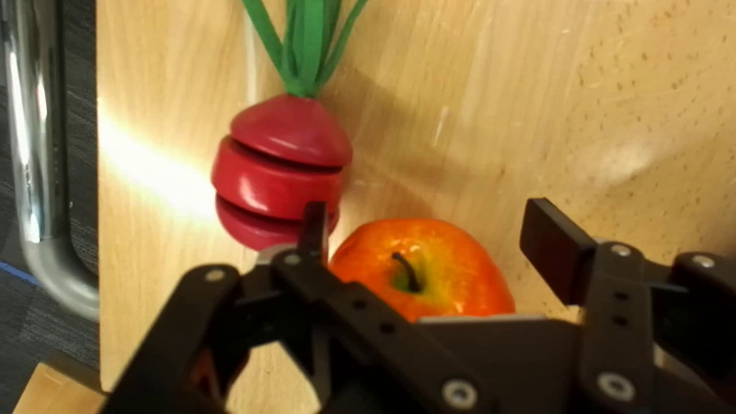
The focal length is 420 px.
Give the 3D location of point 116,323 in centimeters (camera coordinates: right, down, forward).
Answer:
(-14.0, 6.4, 23.5)

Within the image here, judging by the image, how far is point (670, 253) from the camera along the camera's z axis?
0.193m

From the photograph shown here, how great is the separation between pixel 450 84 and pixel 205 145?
0.117 m

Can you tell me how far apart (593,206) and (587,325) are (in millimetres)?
126

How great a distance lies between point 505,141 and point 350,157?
0.070 metres

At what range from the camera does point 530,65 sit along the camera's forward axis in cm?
17.7

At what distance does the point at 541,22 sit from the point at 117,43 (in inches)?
7.37

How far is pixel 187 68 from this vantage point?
0.631 feet

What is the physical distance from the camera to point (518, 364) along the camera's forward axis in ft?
0.262

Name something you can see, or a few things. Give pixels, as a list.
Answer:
- orange-red apple (460, 270)

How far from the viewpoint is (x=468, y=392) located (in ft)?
0.218

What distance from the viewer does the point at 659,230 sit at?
191 millimetres

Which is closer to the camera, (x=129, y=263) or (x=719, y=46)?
(x=719, y=46)

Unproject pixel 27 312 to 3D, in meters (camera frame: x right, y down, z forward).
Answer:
(-1.011, 0.309, 1.251)

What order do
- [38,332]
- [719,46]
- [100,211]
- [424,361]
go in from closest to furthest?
[424,361] → [719,46] → [100,211] → [38,332]

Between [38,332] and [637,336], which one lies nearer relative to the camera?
[637,336]

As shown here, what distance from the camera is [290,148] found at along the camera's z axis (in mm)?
147

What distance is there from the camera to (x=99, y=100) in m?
0.202
